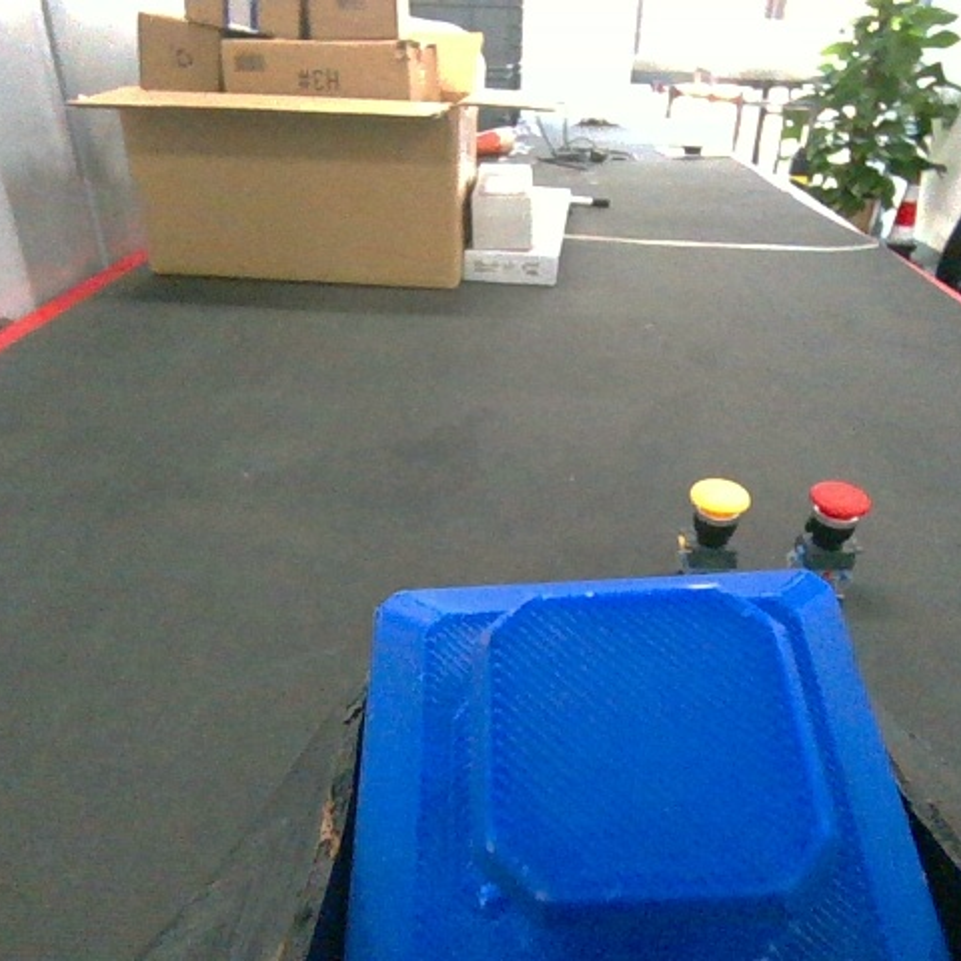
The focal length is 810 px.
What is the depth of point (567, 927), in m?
0.061
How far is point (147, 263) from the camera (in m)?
1.231
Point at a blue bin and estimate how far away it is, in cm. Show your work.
Position in the image: (631, 779)
Edge pixels: (359, 763), (889, 763)
Span in the image = 889 - 359 = 530 px
True span ≈ 4.7 cm
Depth = focal length × true span / span in the image = 810 × 4.7 / 530 = 7.2 cm
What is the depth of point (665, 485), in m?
0.704
